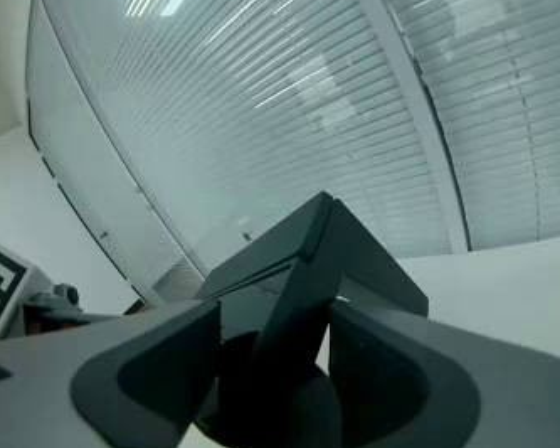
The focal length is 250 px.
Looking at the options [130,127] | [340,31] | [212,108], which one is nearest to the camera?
[340,31]

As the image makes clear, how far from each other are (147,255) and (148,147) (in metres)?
0.954

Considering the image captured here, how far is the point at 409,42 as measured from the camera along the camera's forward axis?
32.0cm

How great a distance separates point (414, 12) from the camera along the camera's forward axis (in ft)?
0.935

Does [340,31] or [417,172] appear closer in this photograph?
[340,31]

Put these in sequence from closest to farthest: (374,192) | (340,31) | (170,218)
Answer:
(340,31)
(374,192)
(170,218)

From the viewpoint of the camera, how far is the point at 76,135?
3.822ft

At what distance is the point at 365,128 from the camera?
1.509 ft

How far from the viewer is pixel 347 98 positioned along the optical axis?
438 millimetres

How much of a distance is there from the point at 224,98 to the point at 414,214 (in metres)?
0.527

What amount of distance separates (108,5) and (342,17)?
76.0 cm

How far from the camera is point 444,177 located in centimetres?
40.6

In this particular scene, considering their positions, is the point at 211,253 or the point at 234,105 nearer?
the point at 234,105

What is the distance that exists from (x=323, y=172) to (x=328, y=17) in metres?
0.326

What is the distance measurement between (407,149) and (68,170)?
2.291 m

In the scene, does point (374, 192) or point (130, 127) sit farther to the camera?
point (130, 127)

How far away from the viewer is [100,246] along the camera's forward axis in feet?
8.459

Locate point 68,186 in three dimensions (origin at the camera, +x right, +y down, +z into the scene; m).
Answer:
(-2.069, -0.301, 2.040)

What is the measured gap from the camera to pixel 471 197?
1.403 feet

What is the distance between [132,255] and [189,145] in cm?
147.3

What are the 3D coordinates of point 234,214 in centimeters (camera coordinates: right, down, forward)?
(-15.1, -2.9, 83.8)

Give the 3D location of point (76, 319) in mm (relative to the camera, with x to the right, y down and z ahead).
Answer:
(-155, 78, 164)

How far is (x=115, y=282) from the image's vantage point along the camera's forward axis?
2662mm
